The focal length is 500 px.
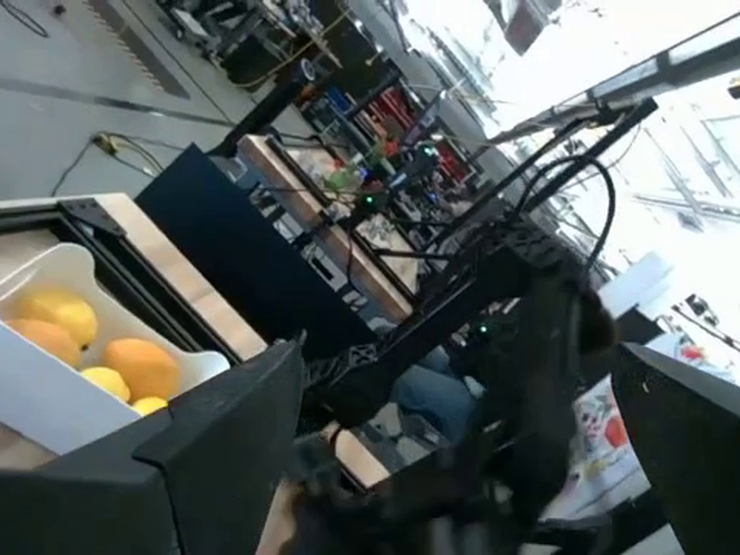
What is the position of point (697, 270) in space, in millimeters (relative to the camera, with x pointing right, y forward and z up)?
(3144, 4497, 68)

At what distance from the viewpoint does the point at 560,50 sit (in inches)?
165.10

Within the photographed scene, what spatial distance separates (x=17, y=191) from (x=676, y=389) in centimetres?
232.0

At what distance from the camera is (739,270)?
4097mm

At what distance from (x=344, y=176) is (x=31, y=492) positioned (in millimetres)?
2073

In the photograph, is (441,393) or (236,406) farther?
(441,393)

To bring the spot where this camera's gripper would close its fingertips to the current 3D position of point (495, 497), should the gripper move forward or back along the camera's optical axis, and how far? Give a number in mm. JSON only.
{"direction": "forward", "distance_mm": 223}

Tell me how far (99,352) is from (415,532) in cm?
34.0

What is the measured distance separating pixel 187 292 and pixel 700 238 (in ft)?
15.510

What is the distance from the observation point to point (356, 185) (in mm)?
2097

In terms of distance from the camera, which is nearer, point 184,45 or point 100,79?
point 100,79

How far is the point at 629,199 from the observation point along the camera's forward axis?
14.199 feet

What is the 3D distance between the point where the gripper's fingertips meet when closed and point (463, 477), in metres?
0.266

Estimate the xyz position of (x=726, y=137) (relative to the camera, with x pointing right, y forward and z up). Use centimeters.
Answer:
(258.1, 336.8, 101.3)

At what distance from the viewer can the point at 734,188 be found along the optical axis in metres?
3.557

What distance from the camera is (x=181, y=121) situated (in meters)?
3.710

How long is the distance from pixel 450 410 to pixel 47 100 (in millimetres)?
2370

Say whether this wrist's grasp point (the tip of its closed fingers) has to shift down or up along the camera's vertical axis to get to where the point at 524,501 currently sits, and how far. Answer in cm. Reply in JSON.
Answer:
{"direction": "down", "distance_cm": 13.5}

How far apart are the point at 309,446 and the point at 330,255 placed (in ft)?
4.062

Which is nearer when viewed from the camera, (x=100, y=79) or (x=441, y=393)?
(x=441, y=393)

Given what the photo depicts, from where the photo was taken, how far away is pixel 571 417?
1.163 ft

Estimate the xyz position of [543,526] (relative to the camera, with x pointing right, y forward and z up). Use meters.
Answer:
(0.226, 0.625, -0.324)

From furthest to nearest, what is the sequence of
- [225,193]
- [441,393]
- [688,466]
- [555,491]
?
[441,393]
[225,193]
[555,491]
[688,466]

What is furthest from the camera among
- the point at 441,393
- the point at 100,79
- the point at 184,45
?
the point at 184,45

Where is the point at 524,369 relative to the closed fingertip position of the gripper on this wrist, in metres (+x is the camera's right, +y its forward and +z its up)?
(0.100, 0.272, -0.051)

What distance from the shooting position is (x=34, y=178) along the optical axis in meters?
2.071

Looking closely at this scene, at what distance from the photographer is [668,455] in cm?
8.2
